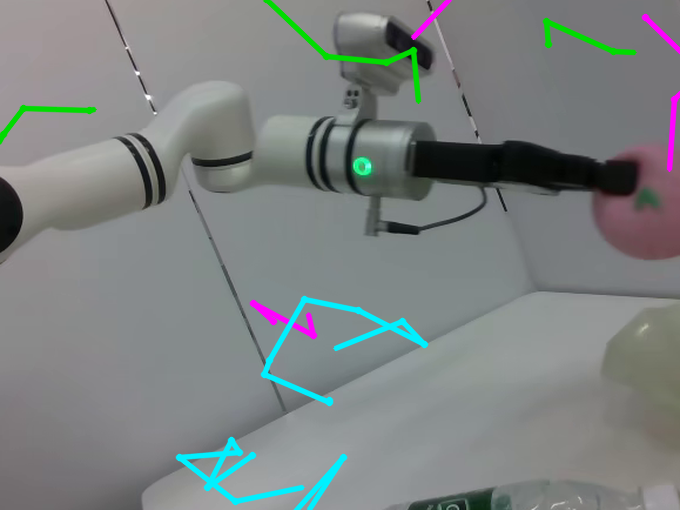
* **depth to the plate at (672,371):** 56 centimetres
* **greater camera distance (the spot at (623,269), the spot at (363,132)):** The spot at (623,269)
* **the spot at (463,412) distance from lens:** 72 centimetres
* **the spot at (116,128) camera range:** 88 centimetres
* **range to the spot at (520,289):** 104 centimetres
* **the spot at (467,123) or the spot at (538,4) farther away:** The spot at (467,123)
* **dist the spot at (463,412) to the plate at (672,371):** 22 centimetres
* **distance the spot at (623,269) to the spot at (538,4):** 32 centimetres
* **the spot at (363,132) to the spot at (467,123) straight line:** 50 centimetres
